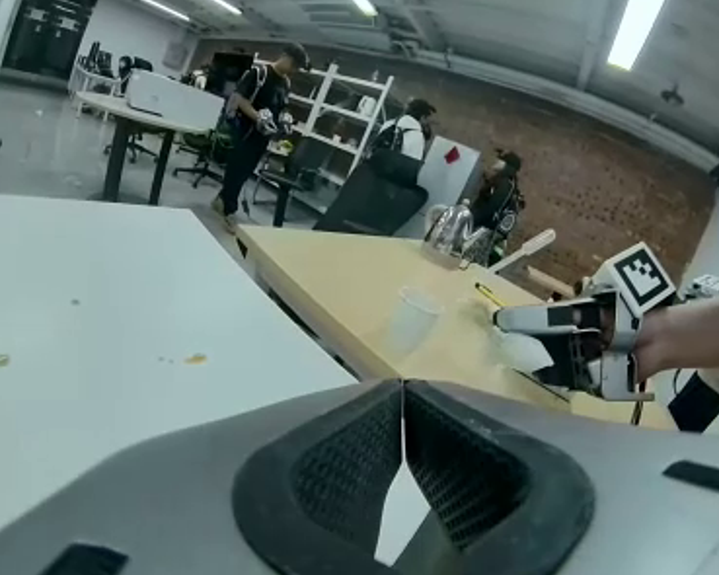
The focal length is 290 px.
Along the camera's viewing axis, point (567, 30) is 163 cm out.
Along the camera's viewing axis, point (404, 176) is 141 cm out.
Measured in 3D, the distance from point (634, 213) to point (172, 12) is 774 cm.
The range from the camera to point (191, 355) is 26 cm.
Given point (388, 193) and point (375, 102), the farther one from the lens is point (375, 102).
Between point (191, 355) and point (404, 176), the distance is 136 cm.
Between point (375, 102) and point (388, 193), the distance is 245 cm.
